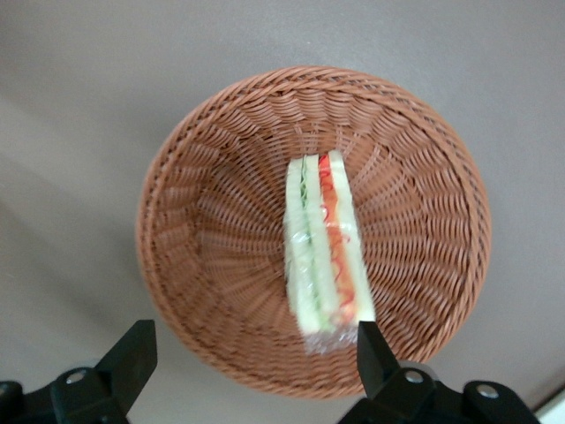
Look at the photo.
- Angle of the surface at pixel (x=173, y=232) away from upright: 30 degrees
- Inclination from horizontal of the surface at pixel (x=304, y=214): 52 degrees
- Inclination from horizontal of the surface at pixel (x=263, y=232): 6 degrees
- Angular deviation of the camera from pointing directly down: 16 degrees
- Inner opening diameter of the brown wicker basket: 11 in
